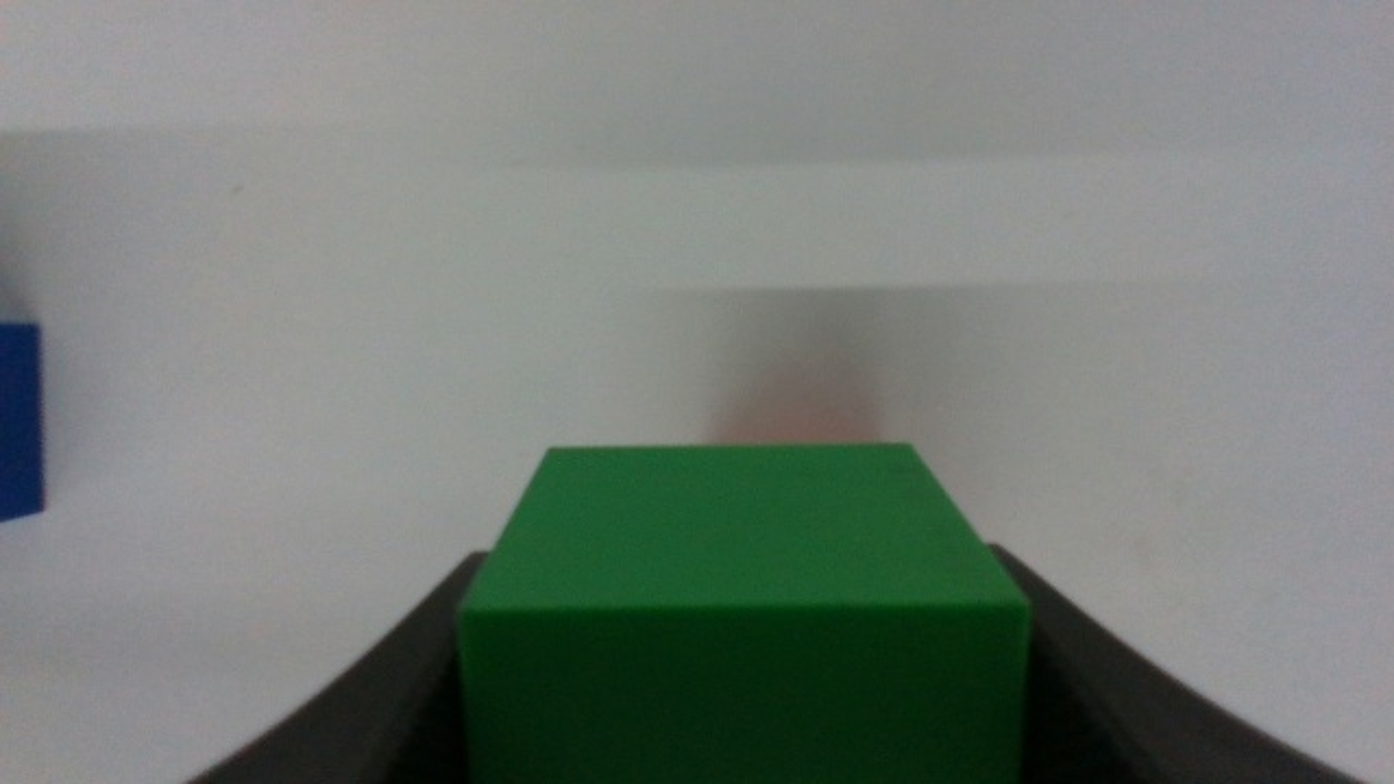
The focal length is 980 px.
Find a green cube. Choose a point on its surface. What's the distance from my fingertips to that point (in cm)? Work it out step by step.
Where the fingertips would meet: pixel (743, 662), depth ≈ 11.9 cm
Green cube: pixel (748, 621), depth ≈ 9.1 cm
Ahead = object depth - fingertip depth = 9.1 - 11.9 = -2.8 cm
Right of the fingertips ≈ -0.1 cm
Down from the fingertips ≈ -1.1 cm
Straight-line distance = √(ahead² + right² + down²) = √((-2.8)² + (-0.1)² + (-1.1)²) = 3.0 cm
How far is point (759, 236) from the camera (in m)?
0.253
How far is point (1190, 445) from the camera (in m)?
0.253
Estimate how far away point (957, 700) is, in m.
0.096
